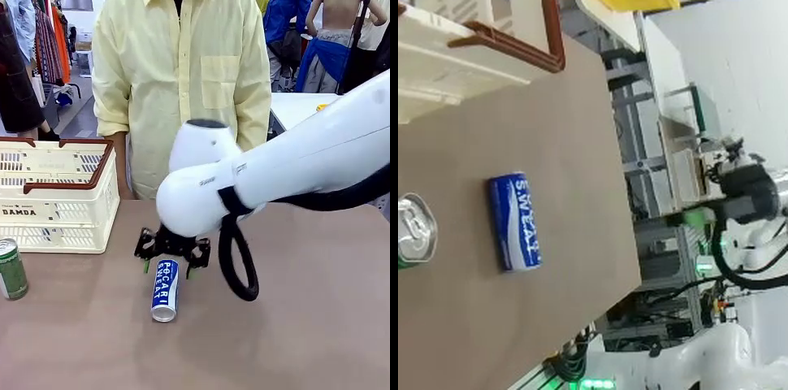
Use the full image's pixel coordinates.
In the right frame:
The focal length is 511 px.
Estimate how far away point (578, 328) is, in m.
0.903
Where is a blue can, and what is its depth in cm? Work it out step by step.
Position in the image: (516, 221)
Opposite edges: (505, 174), (521, 270)
Size in the image = √((521 - 505)² + (270 - 174)²) = 97 px
Real size ≈ 12.9 cm
Distance = focal length · real size / size in the image = 511 · 12.9 / 97 = 68.0 cm
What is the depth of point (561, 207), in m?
0.911
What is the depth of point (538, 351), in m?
0.757
